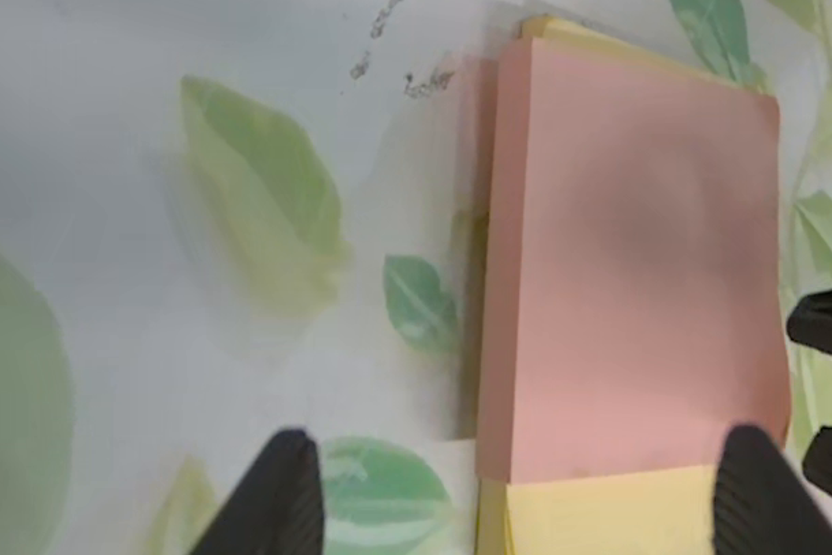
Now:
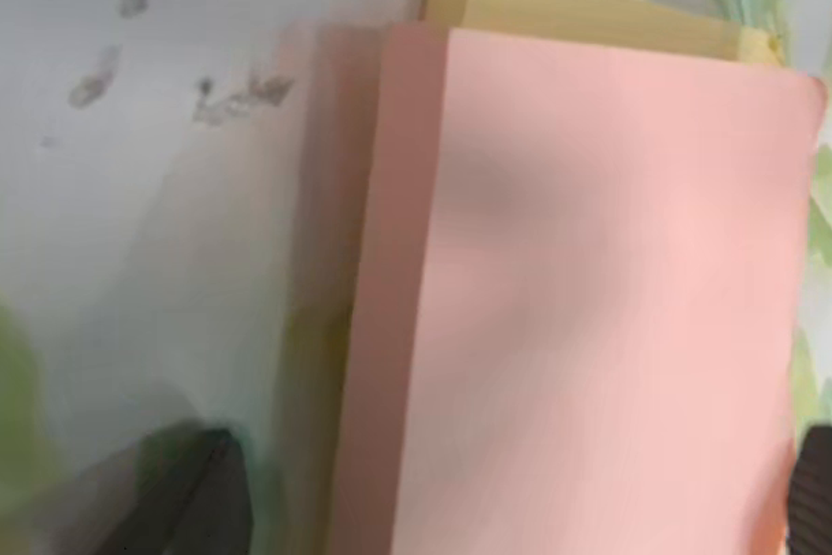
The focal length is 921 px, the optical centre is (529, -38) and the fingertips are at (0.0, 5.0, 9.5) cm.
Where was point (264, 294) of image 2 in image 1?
[442, 195]
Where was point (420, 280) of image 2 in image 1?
[524, 178]
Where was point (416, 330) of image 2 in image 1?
[523, 207]
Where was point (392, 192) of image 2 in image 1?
[507, 136]
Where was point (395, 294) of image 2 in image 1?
[511, 191]
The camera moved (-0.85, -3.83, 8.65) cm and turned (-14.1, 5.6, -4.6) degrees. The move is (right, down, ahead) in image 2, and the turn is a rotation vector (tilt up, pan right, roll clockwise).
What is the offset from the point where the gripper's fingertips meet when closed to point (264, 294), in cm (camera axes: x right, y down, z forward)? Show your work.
In image 1: (442, 195)
Lens distortion: small
Without the rotation = (442, 195) rotated by (14.1, -5.6, 4.6) degrees = (344, -46)
Parallax in y = -46 − 294 = -340 px
Pixels from centre = -46 − (-38) = -8 px
Depth = (focal length × move down − pixels from centre × move ahead) / parallax = (921 × (-3.83) − (-8) × 8.65) / (-340) = (-3527.43 − (-69.2)) / (-340) = -3458.23 / (-340) = 10.2 cm
Right of the camera ≈ -2.9 cm
Down from the camera ≈ 3.4 cm
From the fingertips = (right, down, depth) − fingertips = (-2.9, 3.4, 10.2) − (0.0, 5.0, 9.5) = (-2.9, -1.6, 0.7) cm
If I closed now, would that point be between the fingertips? maybe
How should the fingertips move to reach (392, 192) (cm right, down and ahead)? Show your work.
In image 1: (507, 136)
Lens distortion: small
Without the rotation = (507, 136) rotated by (14.1, -5.6, 4.6) degrees = (412, -98)
Parallax in y = -98 − 192 = -290 px
Pixels from centre = -98 − (-38) = -60 px
Depth = (focal length × move down − pixels from centre × move ahead) / parallax = (921 × (-3.83) − (-60) × 8.65) / (-290) = (-3527.43 − (-519)) / (-290) = -3008.43 / (-290) = 10.4 cm
Right of the camera ≈ -1.5 cm
Down from the camera ≈ 2.4 cm
From the fingertips = (right, down, depth) − fingertips = (-1.5, 2.4, 10.4) − (0.0, 5.0, 9.5) = (-1.5, -2.6, 0.9) cm
If I closed now, would that point be between the fingertips? no
